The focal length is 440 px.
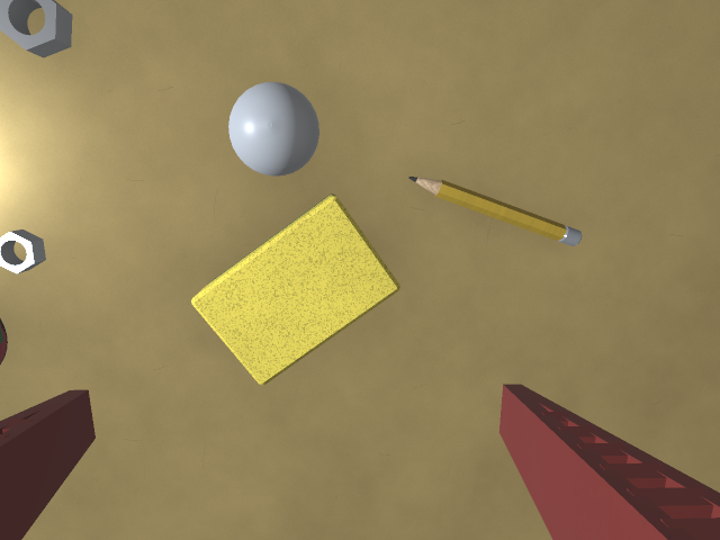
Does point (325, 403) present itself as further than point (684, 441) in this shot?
No

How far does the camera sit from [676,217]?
0.259m

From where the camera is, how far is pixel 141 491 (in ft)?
0.861

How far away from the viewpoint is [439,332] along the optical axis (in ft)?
0.851

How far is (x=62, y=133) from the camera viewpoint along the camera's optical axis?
21.8 centimetres

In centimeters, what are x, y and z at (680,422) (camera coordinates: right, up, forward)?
(20.4, -9.7, 28.7)

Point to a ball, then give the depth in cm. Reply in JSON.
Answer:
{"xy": [273, 128], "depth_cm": 18.7}

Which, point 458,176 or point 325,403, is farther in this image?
point 325,403

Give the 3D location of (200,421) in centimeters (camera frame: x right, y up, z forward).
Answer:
(-9.5, -9.0, 25.7)

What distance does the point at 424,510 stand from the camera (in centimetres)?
28.3

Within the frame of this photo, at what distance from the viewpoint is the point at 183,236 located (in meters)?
0.235

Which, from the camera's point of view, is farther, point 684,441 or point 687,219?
point 684,441

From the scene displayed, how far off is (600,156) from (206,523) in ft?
1.050

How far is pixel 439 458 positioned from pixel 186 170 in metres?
0.227

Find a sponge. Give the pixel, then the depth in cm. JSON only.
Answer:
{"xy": [296, 290], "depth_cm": 21.3}

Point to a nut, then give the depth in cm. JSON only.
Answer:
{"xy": [9, 255], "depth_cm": 22.3}

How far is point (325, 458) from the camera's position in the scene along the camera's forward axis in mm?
269

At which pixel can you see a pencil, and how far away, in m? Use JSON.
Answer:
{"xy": [501, 210], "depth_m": 0.239}

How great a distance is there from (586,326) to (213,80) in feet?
0.828

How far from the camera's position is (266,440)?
0.864 feet

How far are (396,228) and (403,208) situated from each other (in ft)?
0.038
